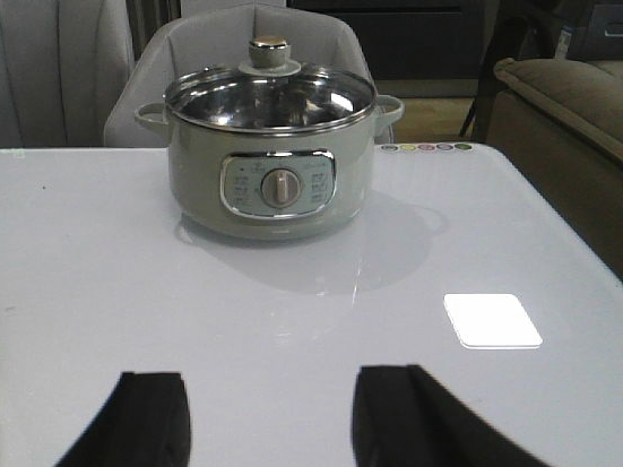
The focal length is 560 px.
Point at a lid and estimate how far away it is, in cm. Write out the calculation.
Position in the image: (273, 95)
Edges: (170, 85), (372, 85)
Apparent size = 372 - 170 = 202 px
Physical size ≈ 23.3 cm
Depth = focal length * physical size / apparent size = 560 * 23.3 / 202 = 64.6 cm
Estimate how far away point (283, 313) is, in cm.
52.8
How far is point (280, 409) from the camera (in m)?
0.42
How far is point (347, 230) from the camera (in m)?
0.66
